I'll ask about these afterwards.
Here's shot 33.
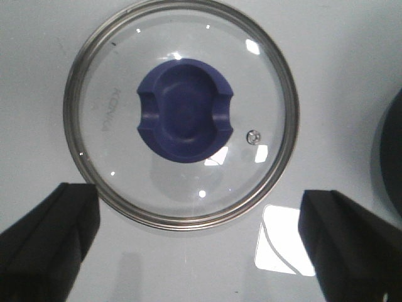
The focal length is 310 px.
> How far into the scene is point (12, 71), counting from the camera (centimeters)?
About 23.0 cm from the camera.
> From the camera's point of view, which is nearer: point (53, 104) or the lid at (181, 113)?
The lid at (181, 113), I think.
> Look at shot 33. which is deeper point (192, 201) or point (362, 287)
Point (192, 201) is farther.
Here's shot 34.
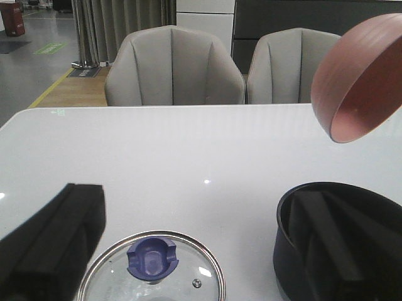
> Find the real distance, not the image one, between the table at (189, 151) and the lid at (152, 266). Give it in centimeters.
The distance is about 34.5 cm.
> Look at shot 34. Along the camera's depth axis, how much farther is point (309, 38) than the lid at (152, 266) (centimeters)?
Estimated 84.7 cm.
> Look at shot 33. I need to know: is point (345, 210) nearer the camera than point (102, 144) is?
yes
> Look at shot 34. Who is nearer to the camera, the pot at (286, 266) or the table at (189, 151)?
The pot, I think.
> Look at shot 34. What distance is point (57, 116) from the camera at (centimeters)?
That's 80.8 cm.
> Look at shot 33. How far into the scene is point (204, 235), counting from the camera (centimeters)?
It's 24.0 cm away.
